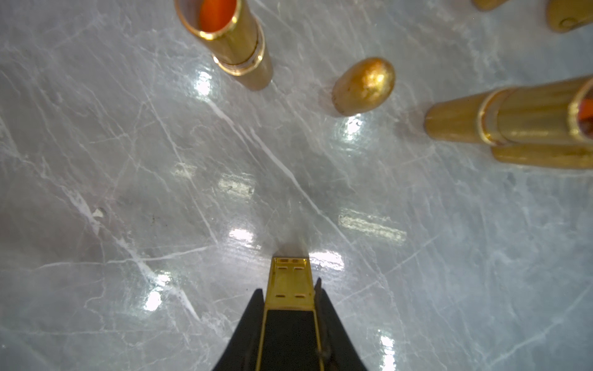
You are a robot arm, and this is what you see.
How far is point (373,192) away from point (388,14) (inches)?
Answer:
3.2 in
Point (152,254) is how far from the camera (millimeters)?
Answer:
128 mm
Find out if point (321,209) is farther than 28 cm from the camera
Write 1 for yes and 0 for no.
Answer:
0
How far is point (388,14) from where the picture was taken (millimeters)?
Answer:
100 mm
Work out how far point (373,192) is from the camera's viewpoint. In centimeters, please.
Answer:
11.7 cm
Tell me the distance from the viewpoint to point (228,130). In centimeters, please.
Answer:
11.2 cm
